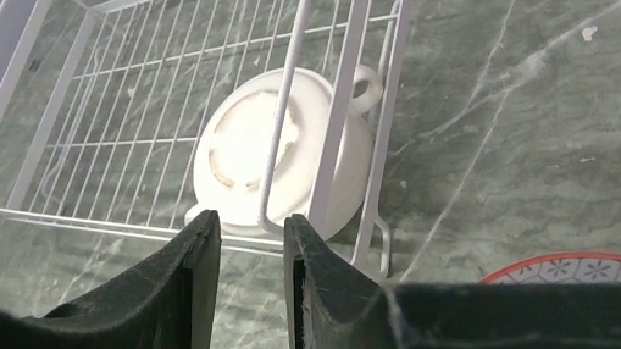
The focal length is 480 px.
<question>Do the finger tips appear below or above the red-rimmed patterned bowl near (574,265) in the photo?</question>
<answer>above</answer>
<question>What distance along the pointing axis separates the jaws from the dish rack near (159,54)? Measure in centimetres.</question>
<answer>~36.0 centimetres</answer>
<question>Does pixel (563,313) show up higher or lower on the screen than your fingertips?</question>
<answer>lower</answer>
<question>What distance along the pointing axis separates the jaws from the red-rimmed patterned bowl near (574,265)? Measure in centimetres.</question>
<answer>~3.3 centimetres</answer>
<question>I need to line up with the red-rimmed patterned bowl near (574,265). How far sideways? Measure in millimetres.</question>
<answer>right: 159 millimetres</answer>
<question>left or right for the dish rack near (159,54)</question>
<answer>left</answer>
